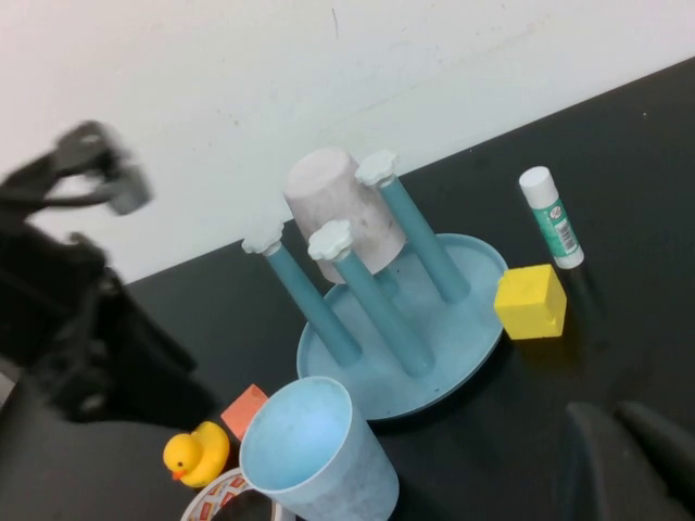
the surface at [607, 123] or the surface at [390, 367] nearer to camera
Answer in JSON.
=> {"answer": "surface at [390, 367]"}
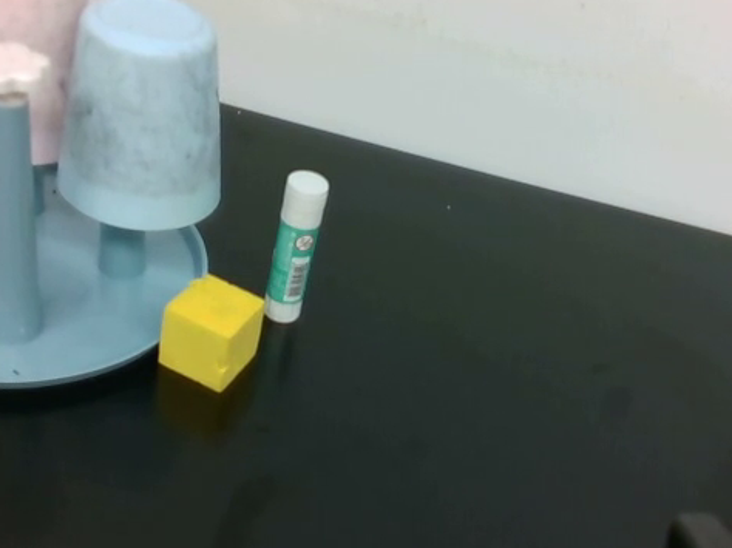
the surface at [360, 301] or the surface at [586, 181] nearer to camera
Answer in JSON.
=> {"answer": "surface at [360, 301]"}
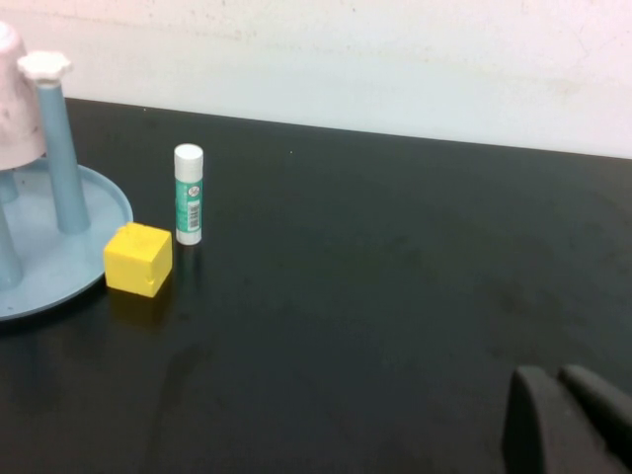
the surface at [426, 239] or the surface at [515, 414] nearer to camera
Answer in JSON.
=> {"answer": "surface at [515, 414]"}
